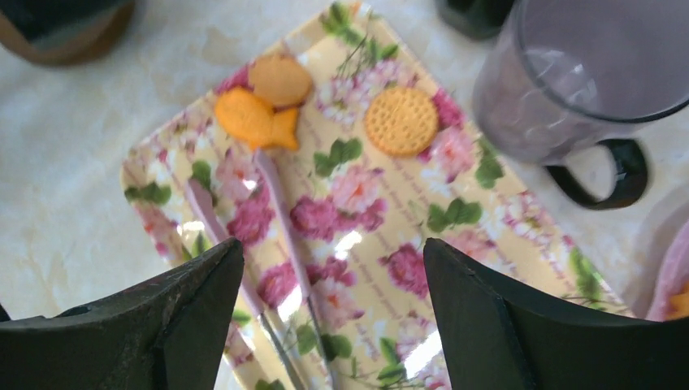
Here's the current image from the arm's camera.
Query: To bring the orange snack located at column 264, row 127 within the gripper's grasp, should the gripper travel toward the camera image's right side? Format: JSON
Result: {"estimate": "no"}
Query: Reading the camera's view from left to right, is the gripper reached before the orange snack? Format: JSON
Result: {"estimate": "no"}
